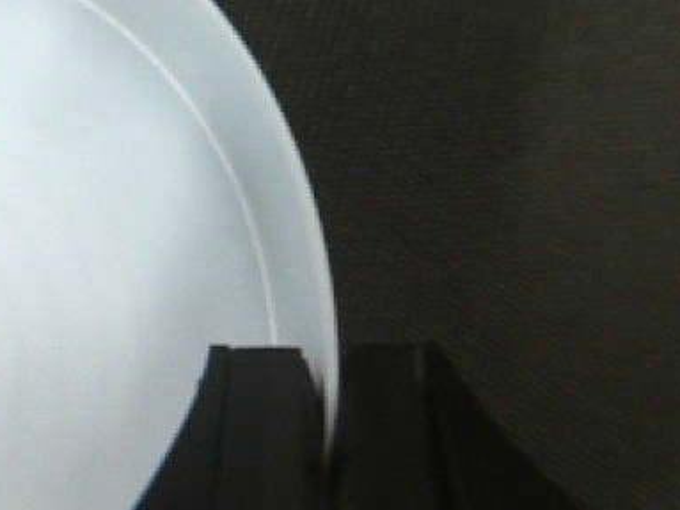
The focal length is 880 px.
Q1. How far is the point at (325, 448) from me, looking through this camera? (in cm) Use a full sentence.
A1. The estimated depth of the point at (325, 448) from the camera is 9.5 cm.

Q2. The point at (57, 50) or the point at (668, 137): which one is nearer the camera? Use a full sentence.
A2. Out of the point at (57, 50) and the point at (668, 137), closest to the camera is the point at (57, 50).

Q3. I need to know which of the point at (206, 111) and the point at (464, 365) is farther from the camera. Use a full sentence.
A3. Of the point at (206, 111) and the point at (464, 365), the more remote from the camera is the point at (464, 365).

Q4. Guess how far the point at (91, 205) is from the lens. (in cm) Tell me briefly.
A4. The point at (91, 205) sits 14.9 cm from the camera.

